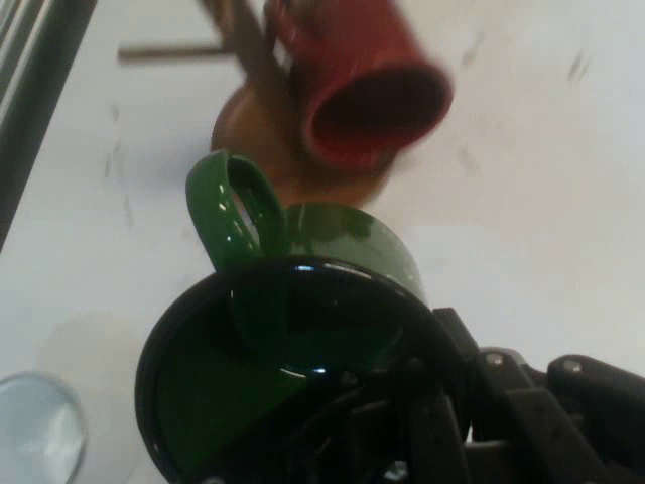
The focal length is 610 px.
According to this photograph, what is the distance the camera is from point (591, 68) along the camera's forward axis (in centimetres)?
45.8

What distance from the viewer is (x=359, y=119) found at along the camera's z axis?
43.9 centimetres

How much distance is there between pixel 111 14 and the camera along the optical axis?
23.01 inches

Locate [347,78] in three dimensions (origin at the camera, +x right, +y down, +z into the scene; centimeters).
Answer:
(1.3, -9.1, 34.3)

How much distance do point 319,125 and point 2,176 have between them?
0.319 m

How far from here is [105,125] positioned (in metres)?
0.543

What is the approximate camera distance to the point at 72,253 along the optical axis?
508mm

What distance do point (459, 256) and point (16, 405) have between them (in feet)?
1.040

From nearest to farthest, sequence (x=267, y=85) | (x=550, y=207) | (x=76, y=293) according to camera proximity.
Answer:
(x=267, y=85) < (x=550, y=207) < (x=76, y=293)

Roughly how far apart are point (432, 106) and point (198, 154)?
0.211 meters

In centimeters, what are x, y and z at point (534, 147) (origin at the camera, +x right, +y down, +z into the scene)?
(15.4, -6.8, 44.7)

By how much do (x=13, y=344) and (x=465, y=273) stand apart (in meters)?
0.359

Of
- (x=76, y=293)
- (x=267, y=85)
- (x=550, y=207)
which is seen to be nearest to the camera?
(x=267, y=85)

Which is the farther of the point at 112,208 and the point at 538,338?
the point at 112,208

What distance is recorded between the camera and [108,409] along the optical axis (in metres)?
0.454

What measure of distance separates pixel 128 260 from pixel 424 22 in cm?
30.9

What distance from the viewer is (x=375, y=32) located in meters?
0.349

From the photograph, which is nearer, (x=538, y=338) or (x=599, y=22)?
(x=538, y=338)

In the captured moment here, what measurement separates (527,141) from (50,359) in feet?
1.313

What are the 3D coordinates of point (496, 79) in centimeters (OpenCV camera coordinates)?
(13.3, -12.5, 47.3)

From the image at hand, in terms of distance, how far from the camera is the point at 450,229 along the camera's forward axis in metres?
0.442

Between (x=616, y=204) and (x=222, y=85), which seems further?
(x=222, y=85)

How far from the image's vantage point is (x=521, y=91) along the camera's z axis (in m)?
0.465
